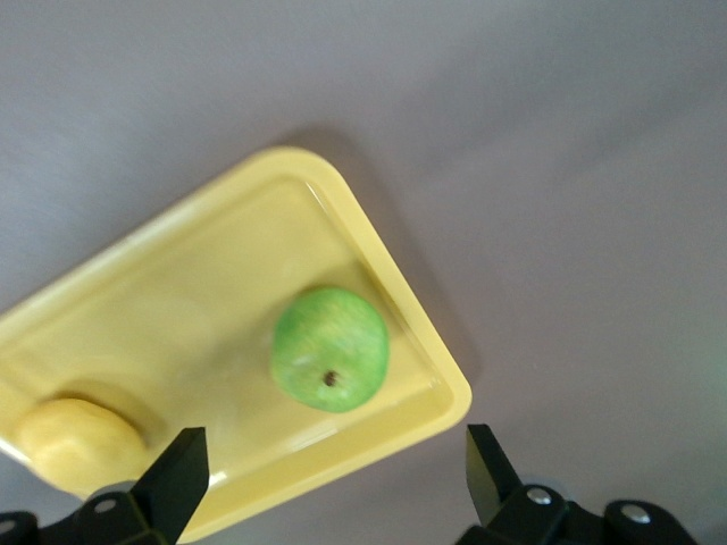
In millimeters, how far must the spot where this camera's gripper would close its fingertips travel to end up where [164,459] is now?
61

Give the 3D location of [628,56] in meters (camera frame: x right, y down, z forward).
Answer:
(0.159, -0.132, 0.263)

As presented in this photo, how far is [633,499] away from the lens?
506 millimetres

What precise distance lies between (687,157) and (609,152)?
0.058m

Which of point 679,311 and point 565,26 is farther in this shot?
point 679,311

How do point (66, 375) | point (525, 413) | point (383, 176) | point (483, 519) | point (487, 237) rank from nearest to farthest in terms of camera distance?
point (483, 519) → point (383, 176) → point (487, 237) → point (66, 375) → point (525, 413)

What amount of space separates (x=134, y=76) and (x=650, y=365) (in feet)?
1.513

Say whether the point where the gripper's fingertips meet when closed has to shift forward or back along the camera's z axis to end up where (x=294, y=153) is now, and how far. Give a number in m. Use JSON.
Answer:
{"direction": "forward", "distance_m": 0.083}

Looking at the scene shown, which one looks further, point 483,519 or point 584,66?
point 584,66

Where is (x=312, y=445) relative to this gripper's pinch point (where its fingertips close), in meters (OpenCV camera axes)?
(-0.037, 0.096, 0.235)

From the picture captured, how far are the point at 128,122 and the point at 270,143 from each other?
3.26 inches

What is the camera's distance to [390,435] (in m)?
0.373

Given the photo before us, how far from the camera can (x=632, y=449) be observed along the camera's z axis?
457 mm

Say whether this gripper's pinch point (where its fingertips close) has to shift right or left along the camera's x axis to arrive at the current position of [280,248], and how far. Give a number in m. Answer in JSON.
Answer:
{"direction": "left", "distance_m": 0.048}

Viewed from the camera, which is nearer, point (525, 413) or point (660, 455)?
point (525, 413)

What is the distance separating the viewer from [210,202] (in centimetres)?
26.0

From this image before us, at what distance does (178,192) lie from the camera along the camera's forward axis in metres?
0.280

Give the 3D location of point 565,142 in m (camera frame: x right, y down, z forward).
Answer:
(0.131, -0.087, 0.287)

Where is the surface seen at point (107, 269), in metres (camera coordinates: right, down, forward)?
(-0.166, -0.003, 0.280)

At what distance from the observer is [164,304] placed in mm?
315

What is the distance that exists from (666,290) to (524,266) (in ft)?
0.425

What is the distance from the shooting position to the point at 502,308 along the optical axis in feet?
1.147

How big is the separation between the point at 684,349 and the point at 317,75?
15.30 inches

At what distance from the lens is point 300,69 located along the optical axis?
0.826 feet

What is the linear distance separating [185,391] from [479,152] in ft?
0.954

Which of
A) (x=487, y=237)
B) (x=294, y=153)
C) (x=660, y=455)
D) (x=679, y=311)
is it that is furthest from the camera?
(x=660, y=455)

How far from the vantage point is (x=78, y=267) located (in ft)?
0.980
